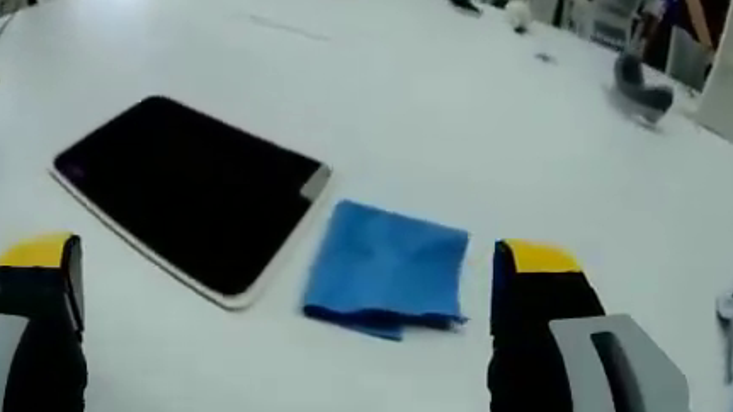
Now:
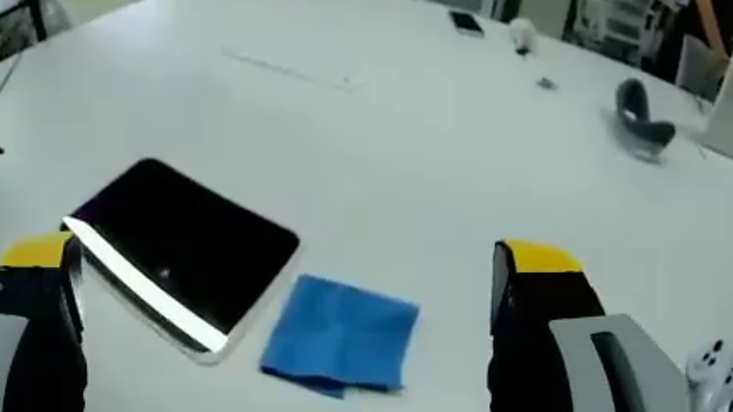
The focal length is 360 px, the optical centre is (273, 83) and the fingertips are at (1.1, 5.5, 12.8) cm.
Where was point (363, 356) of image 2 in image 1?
[416, 287]
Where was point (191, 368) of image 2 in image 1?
[217, 315]
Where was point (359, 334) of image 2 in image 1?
[408, 263]
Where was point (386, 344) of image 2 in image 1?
[439, 273]
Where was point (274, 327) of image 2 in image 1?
[316, 259]
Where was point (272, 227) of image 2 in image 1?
[298, 158]
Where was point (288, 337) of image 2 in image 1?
[332, 270]
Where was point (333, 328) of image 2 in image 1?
[381, 256]
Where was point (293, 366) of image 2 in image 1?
[340, 302]
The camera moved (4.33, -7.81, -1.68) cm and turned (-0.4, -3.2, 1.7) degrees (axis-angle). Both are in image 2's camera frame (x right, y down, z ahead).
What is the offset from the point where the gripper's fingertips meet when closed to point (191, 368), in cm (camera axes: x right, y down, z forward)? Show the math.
Same point in image 1: (217, 315)
Lens distortion: too large to triangulate
Depth by eye: about 21.6 cm
Right of the camera: about -6.6 cm
Down from the camera: about 22.9 cm
From the fingertips = (right, down, depth) - fingertips = (-6.6, 22.9, 21.6) - (1.1, 5.5, 12.8) = (-7.7, 17.4, 8.8) cm
Is that point where the fingertips would close? no
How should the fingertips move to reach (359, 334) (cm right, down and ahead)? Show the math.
Same point in image 1: (408, 263)
Lens distortion: noticeable, but triangulation still works here
Corrected for the turn = (408, 263) rotated by (0.4, 3.2, -1.7) degrees = (436, 260)
Shift in x = 436 - 359 = 77 px
Pixels from centre = 436 - 273 = 163 px
Depth = (focal length * move right - pixels from centre * move ahead) / shift = (360 * 4.33 - 163 * (-1.68)) / 77 = (1558.8 - (-273.84)) / 77 = 1832.64 / 77 = 23.8 cm
Right of the camera: about 7.1 cm
Down from the camera: about 20.7 cm
From the fingertips = (right, down, depth) - fingertips = (7.1, 20.7, 23.8) - (1.1, 5.5, 12.8) = (6.0, 15.2, 11.0) cm
Is that point where the fingertips would close? no
